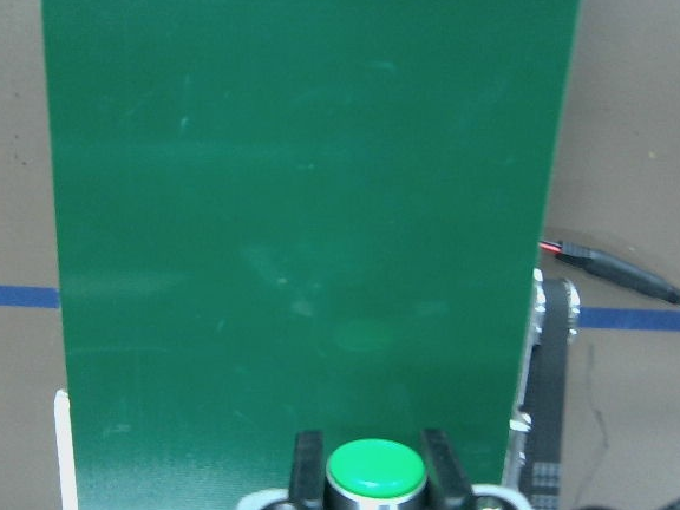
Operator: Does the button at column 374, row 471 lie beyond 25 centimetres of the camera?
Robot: No.
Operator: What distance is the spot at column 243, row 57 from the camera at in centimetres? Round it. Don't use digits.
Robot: Fifteen centimetres.
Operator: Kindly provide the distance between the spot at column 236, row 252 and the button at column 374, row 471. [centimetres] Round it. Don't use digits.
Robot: Seven centimetres.
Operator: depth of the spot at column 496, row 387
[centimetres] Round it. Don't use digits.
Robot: Eighteen centimetres.
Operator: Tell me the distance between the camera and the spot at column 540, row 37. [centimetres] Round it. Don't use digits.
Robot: Fifteen centimetres.
